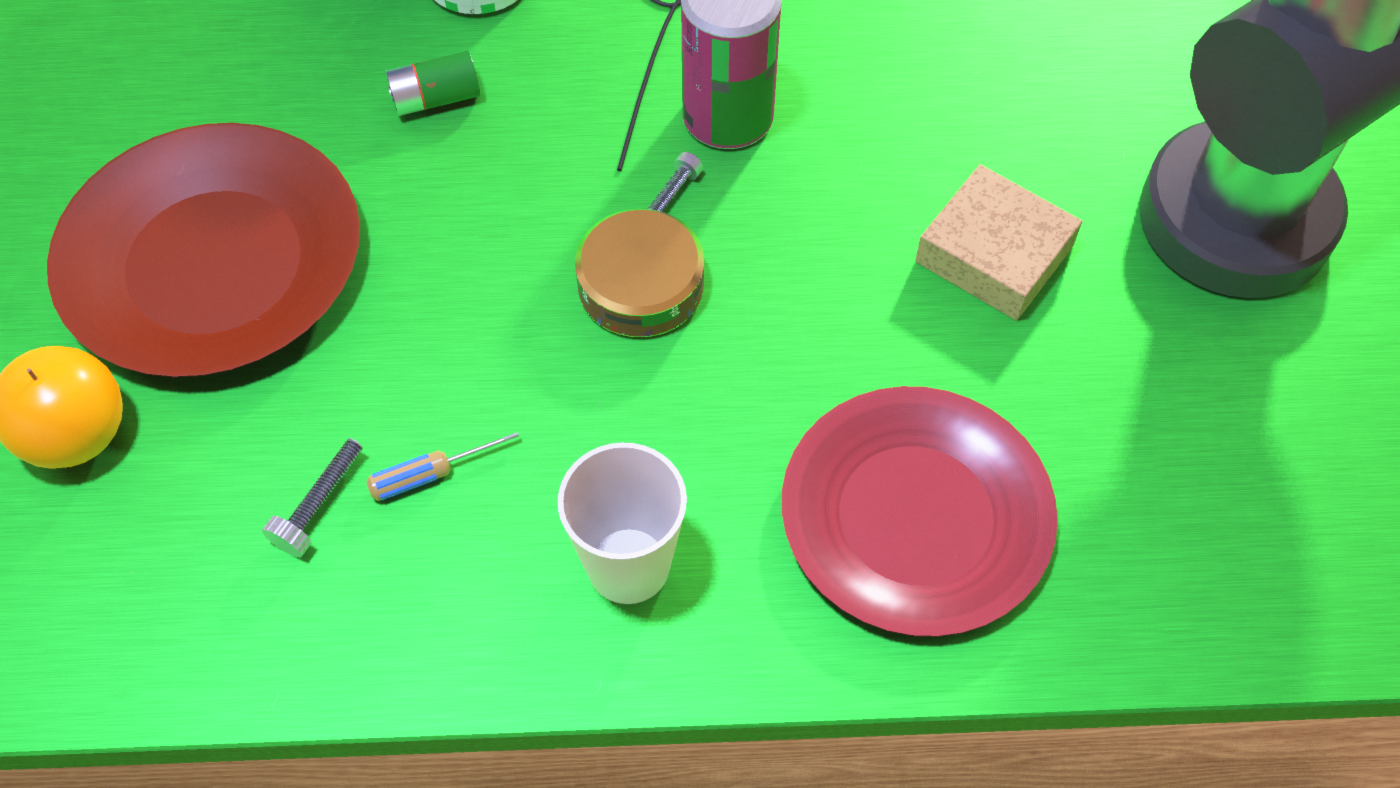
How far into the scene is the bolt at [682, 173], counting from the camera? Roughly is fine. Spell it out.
One hundred six centimetres.
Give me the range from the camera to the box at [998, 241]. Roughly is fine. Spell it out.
One hundred one centimetres.
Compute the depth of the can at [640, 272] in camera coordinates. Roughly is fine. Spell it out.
Ninety-nine centimetres.
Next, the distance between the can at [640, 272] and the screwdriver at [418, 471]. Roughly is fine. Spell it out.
Nineteen centimetres.
